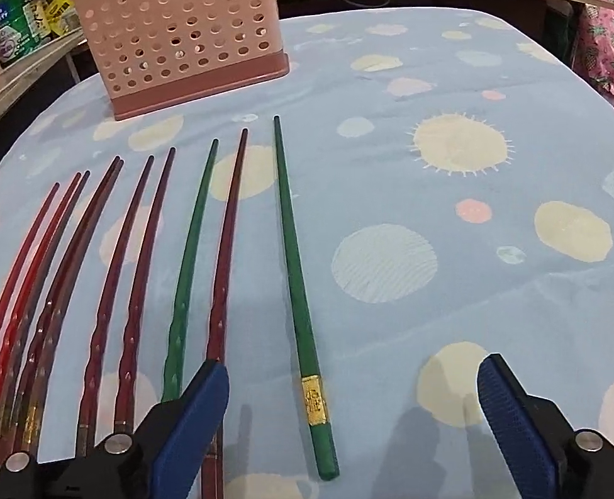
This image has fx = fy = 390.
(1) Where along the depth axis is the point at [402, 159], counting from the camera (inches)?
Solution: Approximately 9.0 in.
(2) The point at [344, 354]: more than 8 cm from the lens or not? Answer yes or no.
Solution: Yes.
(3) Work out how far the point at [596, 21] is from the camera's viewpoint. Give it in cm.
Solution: Approximately 59.6 cm.
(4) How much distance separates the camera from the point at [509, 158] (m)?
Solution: Approximately 0.215 m.
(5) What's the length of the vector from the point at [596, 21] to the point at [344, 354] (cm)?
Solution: Approximately 96.6 cm.
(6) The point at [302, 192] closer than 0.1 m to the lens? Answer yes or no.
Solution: No.
